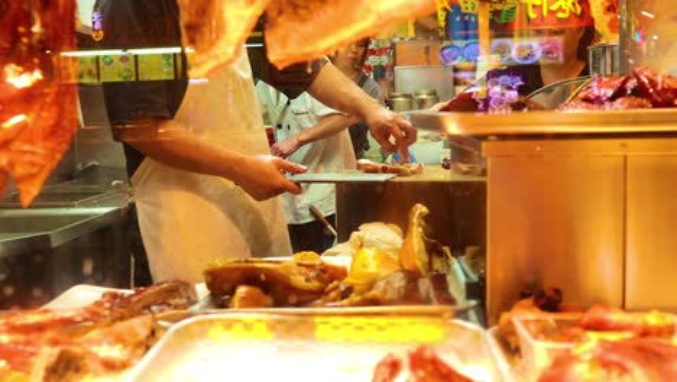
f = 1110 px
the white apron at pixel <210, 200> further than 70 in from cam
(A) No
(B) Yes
B
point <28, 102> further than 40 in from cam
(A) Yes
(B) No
A
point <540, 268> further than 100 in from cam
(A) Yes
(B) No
B
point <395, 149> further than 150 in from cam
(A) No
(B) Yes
A
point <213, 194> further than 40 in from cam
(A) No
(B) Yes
B
